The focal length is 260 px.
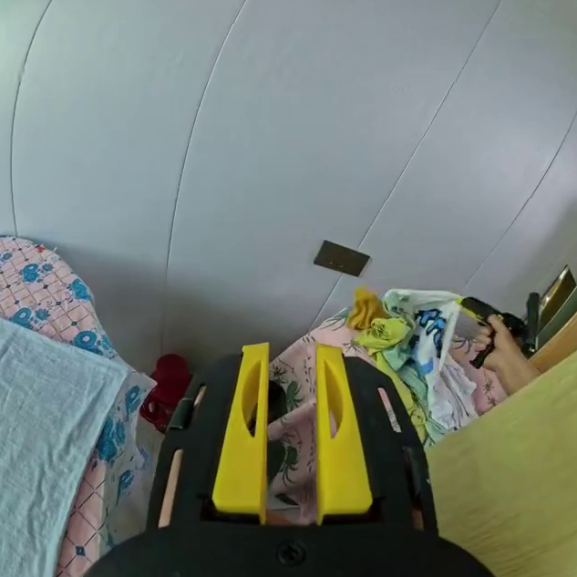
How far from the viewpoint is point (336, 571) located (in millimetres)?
30

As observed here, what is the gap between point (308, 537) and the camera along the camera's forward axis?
38 millimetres

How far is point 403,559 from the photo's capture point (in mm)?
31

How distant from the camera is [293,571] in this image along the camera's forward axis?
30 millimetres

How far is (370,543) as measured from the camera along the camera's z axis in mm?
35

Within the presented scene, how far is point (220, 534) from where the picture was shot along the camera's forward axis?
3.7 centimetres

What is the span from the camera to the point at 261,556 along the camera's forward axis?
3.3cm
